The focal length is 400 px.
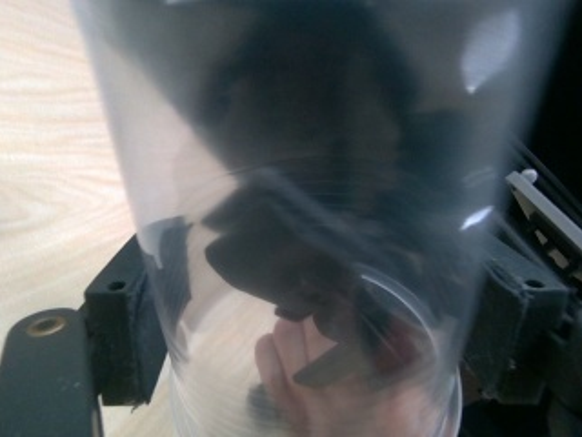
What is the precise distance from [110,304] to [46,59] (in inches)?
15.54

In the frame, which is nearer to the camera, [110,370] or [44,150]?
[110,370]

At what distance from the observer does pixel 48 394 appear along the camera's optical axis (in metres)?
0.049

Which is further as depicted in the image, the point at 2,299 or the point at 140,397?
the point at 2,299

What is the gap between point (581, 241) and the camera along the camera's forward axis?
141 millimetres

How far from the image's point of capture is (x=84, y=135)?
0.325 meters

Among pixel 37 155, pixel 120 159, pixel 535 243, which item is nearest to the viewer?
pixel 535 243

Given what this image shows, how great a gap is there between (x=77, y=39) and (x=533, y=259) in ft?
1.660

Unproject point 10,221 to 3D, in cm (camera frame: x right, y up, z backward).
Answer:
(-15.7, -0.2, -21.0)

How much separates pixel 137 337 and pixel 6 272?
6.50 inches

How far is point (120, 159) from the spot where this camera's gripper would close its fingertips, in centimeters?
27.4

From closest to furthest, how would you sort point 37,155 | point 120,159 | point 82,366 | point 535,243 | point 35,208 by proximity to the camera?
1. point 82,366
2. point 535,243
3. point 35,208
4. point 37,155
5. point 120,159

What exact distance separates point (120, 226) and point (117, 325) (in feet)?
0.764

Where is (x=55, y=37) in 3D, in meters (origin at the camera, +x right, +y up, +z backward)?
(-0.255, 0.196, -0.409)

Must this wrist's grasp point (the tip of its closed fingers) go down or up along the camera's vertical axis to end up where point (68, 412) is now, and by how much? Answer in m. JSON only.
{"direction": "down", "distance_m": 0.016}

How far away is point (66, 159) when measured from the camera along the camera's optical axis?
0.933ft

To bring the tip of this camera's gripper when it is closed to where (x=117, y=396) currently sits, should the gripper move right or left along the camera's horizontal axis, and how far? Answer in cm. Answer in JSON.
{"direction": "left", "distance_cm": 3.5}

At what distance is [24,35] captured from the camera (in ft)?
1.181

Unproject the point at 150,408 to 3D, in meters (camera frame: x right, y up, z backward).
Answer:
(-0.073, -0.099, -0.200)

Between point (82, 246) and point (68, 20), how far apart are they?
0.374m

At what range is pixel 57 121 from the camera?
1.015 feet

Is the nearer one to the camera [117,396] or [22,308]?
[117,396]

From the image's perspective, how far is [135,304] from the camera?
69mm

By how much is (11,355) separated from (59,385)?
0.036ft

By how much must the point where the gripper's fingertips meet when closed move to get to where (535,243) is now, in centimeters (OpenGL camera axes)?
(9.1, -0.2, -4.3)

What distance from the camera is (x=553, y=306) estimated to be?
0.234 ft

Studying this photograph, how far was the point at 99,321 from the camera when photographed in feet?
0.222
